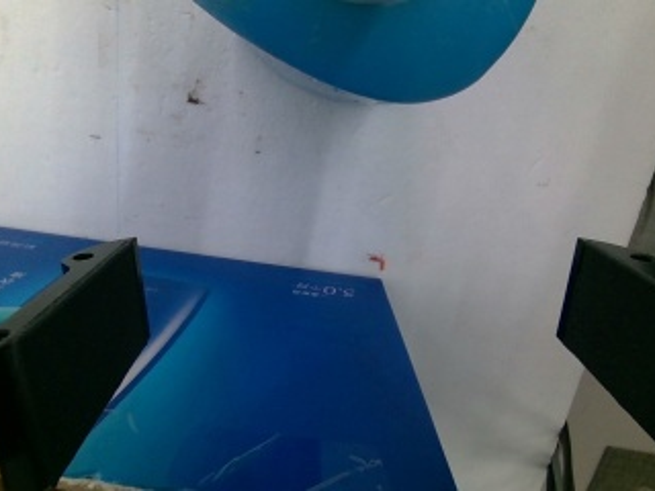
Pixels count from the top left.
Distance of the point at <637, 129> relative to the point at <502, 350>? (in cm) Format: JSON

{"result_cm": 14.8}

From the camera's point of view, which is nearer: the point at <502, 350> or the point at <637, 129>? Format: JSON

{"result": "point at <637, 129>"}

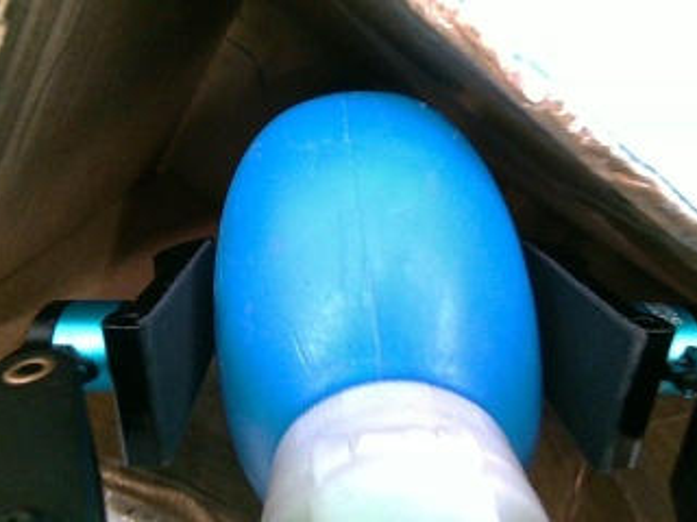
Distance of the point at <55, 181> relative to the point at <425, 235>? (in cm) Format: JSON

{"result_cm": 8.3}

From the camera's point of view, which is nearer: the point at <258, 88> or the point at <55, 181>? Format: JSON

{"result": "point at <55, 181>"}

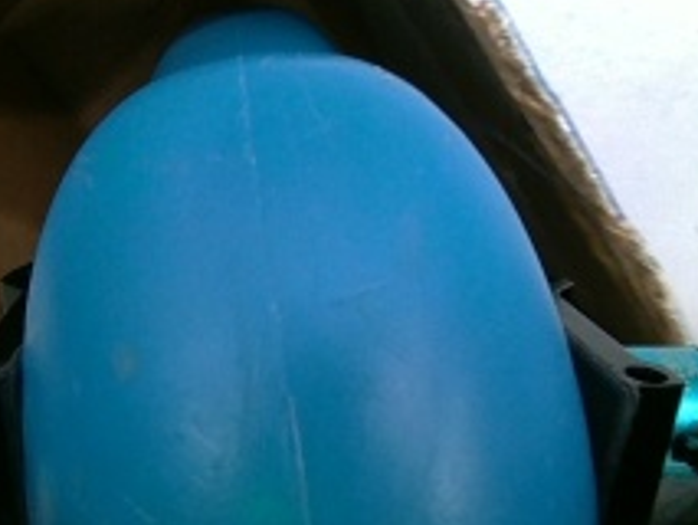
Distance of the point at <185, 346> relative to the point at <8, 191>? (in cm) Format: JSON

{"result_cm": 11.6}

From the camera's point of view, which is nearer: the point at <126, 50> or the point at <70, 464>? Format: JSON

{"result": "point at <70, 464>"}

